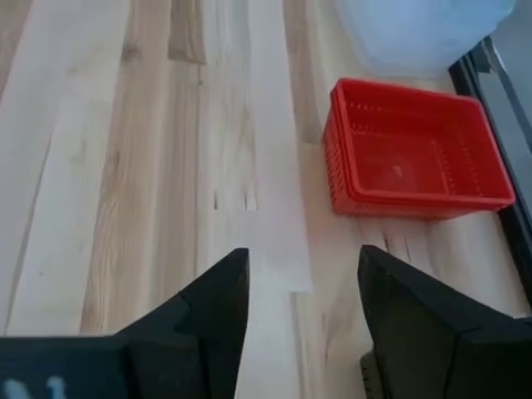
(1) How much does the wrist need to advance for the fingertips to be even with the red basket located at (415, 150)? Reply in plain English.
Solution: The fingertips would come level with the red basket located at (415, 150) after a forward move of 0.283m.
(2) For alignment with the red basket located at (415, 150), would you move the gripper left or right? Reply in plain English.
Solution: Relative to the end effector, the red basket located at (415, 150) falls on the right.
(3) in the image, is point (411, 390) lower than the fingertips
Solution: Yes.
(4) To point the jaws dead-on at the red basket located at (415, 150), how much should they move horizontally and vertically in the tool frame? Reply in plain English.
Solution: The alignment correction needed for the red basket located at (415, 150) in the gripper's own frame is 0.142m right and 0.025m down.
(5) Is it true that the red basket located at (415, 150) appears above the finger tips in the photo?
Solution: Yes.
